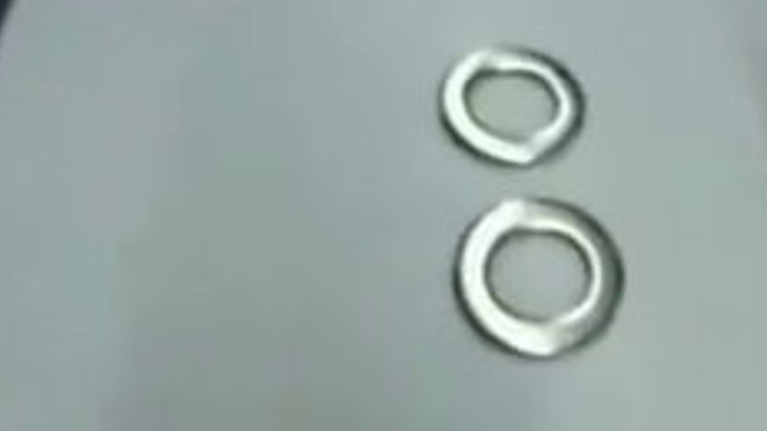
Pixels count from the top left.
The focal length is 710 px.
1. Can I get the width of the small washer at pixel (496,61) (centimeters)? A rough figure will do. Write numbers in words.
Three centimetres
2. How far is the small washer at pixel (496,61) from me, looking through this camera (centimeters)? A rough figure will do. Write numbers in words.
Eighteen centimetres
